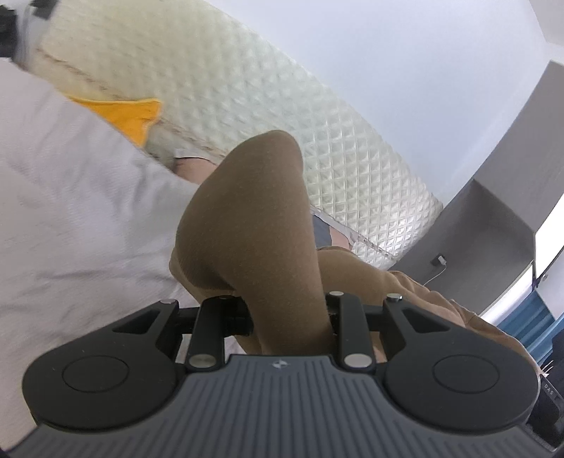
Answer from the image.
Kindly provide the distance between the orange cloth seen at 130,113 and pixel 128,20. Reply in plain English. Answer: Between the orange cloth seen at 130,113 and pixel 128,20, the distance is 328 mm.
Given 910 mm, is the orange cloth seen at 130,113 nearer the camera than that? (Y/N) Answer: Y.
What distance separates the cream quilted headboard seen at 247,106 from the camera? Reply in plain English. Answer: The range from the camera to the cream quilted headboard seen at 247,106 is 778 mm.
